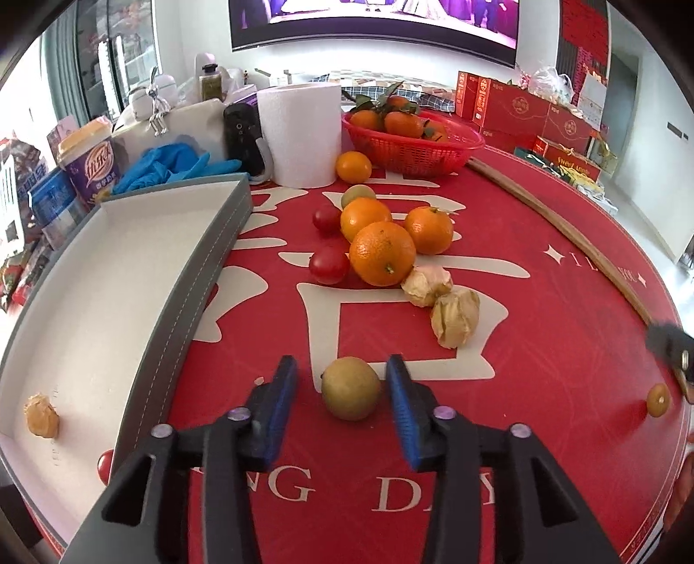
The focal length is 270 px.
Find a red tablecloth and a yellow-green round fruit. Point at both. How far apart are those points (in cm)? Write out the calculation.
Red tablecloth: pixel (542, 347), depth ≈ 13.1 cm
Yellow-green round fruit: pixel (350, 386), depth ≈ 10.3 cm
Offset in the image plane ≈ 12.4 cm
Depth offset = 13.1 - 10.3 = 2.8 cm
Straight-line distance = √(offset in the image plane² + depth offset²) = √(12.4² + 2.8²) = 12.7 cm
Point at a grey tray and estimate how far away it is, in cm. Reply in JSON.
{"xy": [209, 269], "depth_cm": 15.6}
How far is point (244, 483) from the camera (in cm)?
5.1
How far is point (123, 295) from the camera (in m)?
0.158
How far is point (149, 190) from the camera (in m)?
0.202
